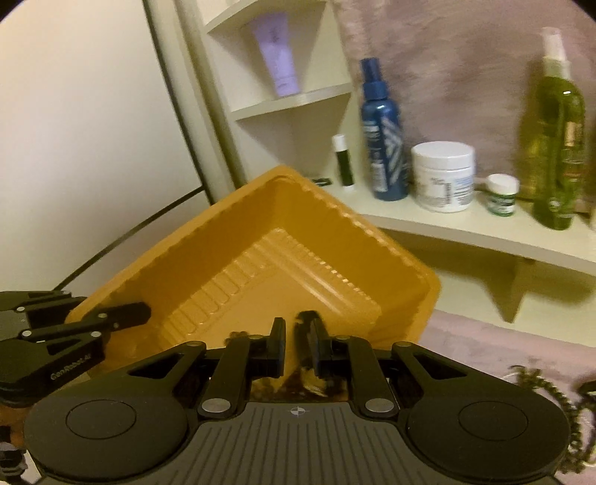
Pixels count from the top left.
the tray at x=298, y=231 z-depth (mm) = 312
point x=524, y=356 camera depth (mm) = 183
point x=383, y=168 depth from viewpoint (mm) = 269
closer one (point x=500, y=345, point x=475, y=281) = point x=500, y=345
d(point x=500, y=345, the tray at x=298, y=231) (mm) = 250
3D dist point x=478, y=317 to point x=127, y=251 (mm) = 545
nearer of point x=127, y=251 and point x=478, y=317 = point x=478, y=317
